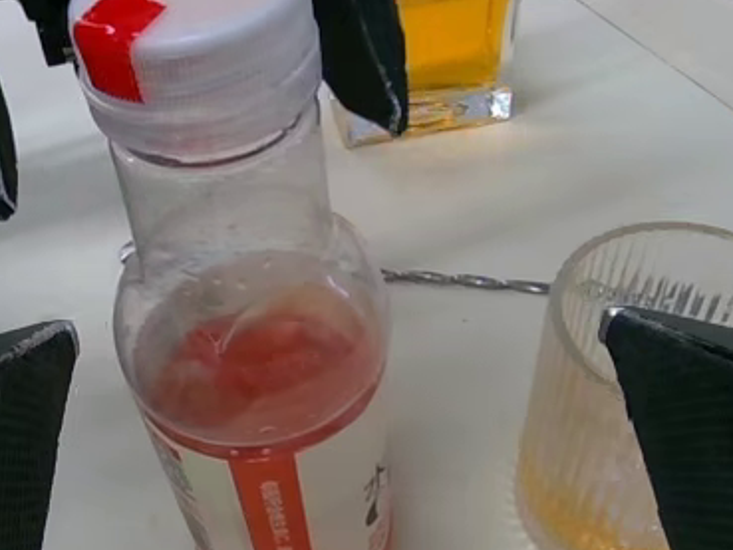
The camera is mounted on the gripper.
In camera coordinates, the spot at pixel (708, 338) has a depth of 9 cm.
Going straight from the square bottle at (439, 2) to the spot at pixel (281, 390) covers 26 cm.
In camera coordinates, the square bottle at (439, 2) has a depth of 37 cm.
